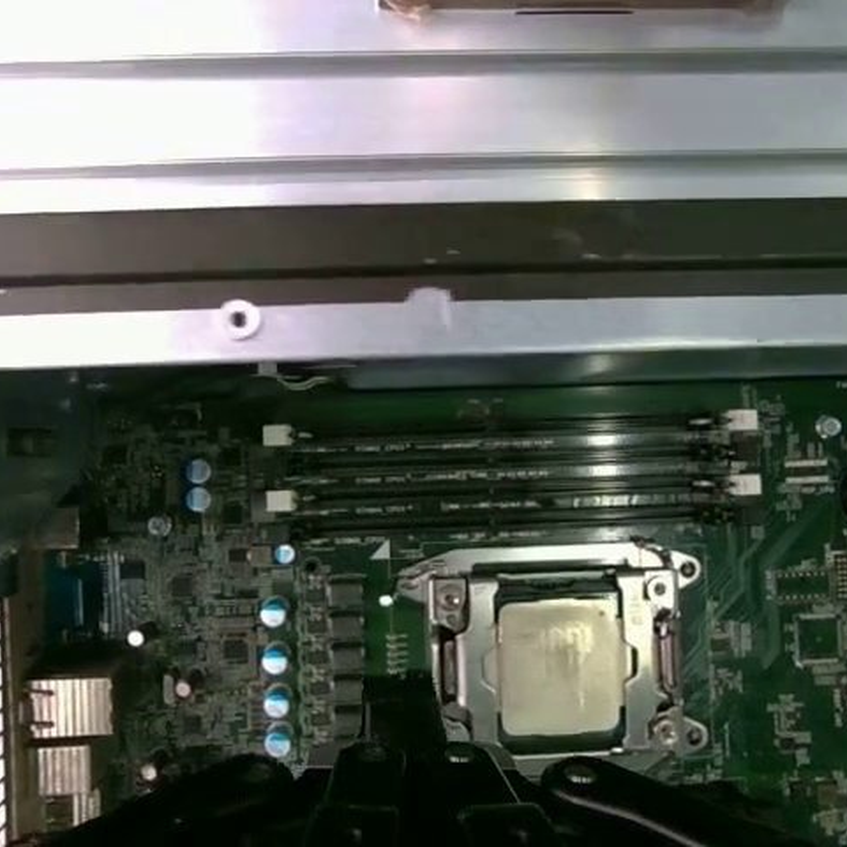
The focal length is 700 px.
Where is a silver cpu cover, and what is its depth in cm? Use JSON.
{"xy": [556, 639], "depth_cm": 22.5}
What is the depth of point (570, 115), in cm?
26.3
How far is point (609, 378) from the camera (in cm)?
22.7
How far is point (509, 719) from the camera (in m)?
0.225
